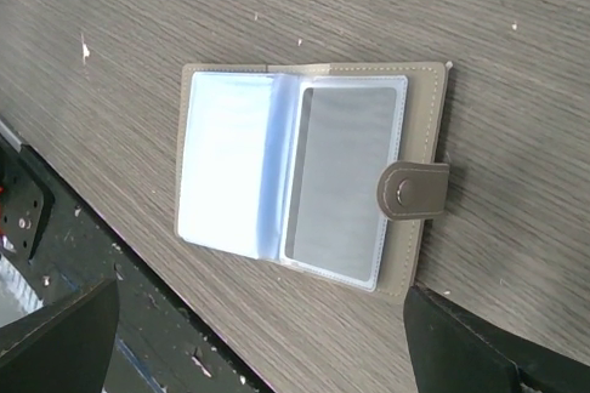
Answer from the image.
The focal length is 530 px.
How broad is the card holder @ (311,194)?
104 mm
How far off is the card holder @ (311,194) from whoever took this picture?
255 mm
